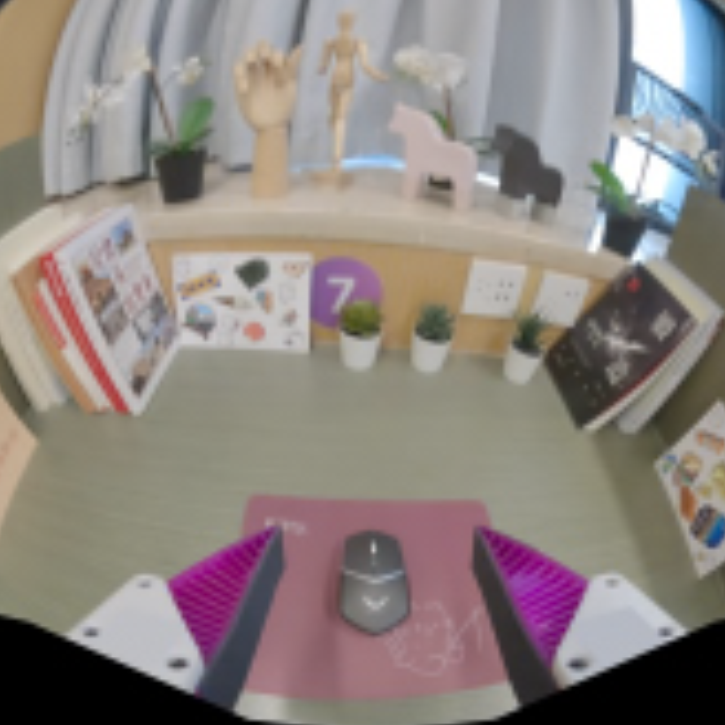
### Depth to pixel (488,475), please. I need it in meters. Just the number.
0.437

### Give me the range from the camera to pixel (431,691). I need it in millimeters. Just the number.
237

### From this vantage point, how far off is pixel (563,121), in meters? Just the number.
0.677

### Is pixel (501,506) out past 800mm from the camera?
No

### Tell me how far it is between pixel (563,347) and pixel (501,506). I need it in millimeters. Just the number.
325

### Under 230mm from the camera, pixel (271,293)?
No

